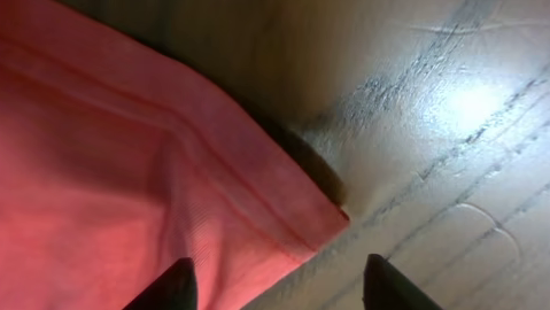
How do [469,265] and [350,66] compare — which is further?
[469,265]

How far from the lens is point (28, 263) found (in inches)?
4.59

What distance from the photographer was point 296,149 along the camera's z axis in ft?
0.312

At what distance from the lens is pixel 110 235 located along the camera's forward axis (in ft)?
0.355

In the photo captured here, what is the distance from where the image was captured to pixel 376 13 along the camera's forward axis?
0.076 metres

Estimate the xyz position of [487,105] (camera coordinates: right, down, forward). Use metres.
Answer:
(0.049, -0.012, 0.085)

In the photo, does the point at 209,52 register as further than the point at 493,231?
No

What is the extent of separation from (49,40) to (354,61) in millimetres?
67

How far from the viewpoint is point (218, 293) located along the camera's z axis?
0.111 m

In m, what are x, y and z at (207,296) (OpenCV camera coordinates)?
(-0.020, 0.042, 0.112)

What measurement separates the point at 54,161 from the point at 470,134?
103mm

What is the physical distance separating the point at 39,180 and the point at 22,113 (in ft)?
0.063

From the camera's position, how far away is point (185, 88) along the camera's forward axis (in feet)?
0.281

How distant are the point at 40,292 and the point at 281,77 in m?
0.108

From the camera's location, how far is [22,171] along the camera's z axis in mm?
96

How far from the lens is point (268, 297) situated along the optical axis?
129mm

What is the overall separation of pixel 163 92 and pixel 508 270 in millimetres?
113

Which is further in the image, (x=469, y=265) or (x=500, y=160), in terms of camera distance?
(x=469, y=265)

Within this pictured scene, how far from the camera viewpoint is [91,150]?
93 mm

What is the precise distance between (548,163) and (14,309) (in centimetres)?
17.0

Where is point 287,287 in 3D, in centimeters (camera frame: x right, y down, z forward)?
(0.4, 4.4, 12.5)
